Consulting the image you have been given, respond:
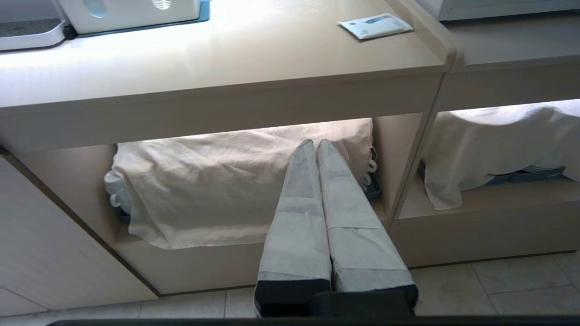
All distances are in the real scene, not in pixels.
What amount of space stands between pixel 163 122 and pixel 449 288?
1.14m

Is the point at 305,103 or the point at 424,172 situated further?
the point at 424,172

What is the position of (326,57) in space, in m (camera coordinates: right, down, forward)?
(0.063, -0.196, 0.528)

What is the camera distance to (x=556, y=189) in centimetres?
89.5

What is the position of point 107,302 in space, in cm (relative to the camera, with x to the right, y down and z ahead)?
(-68.5, 50.8, 108.9)

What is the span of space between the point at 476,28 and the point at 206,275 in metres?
1.03

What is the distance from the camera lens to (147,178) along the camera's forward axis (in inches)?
31.56

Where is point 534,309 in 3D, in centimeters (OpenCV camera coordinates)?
(85.9, 50.6, 103.6)

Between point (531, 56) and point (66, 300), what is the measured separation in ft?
4.88

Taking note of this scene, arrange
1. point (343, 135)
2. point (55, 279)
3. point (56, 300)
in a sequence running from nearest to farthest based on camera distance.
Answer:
1. point (343, 135)
2. point (55, 279)
3. point (56, 300)

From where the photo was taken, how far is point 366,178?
2.813 feet

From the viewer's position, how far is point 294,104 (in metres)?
0.52

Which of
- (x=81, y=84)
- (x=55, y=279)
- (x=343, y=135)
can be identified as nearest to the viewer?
(x=81, y=84)

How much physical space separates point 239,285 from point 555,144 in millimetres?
1096

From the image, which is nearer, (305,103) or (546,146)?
(305,103)

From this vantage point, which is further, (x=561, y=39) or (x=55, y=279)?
(x=55, y=279)

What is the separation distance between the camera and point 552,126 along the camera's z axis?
77.8 centimetres

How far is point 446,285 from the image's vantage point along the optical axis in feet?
3.62

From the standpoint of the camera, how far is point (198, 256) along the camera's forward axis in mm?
909

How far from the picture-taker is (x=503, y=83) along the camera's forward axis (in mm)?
528

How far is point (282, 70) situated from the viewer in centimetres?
50.6

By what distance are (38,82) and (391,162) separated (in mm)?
770

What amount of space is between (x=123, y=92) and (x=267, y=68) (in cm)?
24.5
